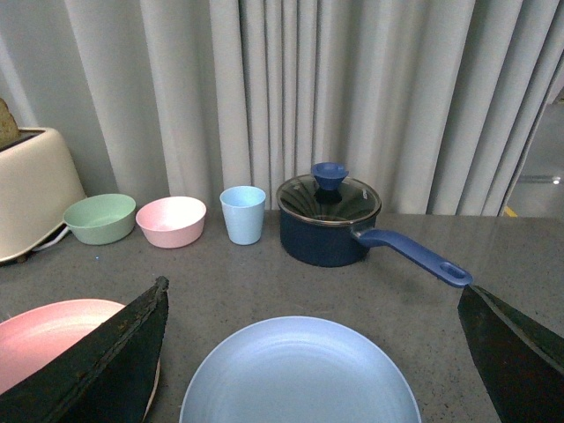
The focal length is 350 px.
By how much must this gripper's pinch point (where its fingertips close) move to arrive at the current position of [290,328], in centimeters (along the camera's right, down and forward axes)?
(0.2, 11.3, 32.1)

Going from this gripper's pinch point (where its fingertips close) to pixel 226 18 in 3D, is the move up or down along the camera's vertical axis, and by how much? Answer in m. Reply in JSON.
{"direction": "up", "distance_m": 0.315}

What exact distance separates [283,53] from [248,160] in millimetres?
197

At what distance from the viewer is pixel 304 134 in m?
0.628

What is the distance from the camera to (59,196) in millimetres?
618

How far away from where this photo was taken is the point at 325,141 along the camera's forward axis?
2.106 ft

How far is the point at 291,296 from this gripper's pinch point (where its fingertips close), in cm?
41.0

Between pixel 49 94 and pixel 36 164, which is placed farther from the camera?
pixel 49 94

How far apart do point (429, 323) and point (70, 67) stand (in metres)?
0.701

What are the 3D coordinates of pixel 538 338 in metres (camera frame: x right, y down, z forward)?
(0.055, 0.026, 0.074)

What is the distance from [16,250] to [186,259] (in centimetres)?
26.1

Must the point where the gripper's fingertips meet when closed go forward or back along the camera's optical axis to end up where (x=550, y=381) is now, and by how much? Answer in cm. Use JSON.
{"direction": "back", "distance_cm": 3.1}

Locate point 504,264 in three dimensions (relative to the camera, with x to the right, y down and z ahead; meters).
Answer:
(0.365, 0.081, 0.572)

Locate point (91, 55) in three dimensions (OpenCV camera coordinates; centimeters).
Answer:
(-30.6, -25.7, 55.6)

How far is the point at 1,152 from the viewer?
0.516m

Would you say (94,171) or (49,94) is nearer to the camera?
(49,94)

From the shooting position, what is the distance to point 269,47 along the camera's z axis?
0.547 meters

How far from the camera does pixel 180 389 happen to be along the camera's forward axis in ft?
1.228

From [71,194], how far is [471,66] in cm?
73.2

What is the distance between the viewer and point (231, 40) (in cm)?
53.6

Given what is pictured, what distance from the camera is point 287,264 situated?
0.562 m

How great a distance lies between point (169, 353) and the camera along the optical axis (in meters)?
0.413

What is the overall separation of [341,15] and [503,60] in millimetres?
262

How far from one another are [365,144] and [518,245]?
32.7 cm

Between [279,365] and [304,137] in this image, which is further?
[304,137]

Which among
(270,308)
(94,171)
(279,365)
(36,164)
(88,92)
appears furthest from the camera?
(94,171)

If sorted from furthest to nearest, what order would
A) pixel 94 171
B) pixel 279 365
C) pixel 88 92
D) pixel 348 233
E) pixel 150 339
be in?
1. pixel 94 171
2. pixel 88 92
3. pixel 348 233
4. pixel 279 365
5. pixel 150 339
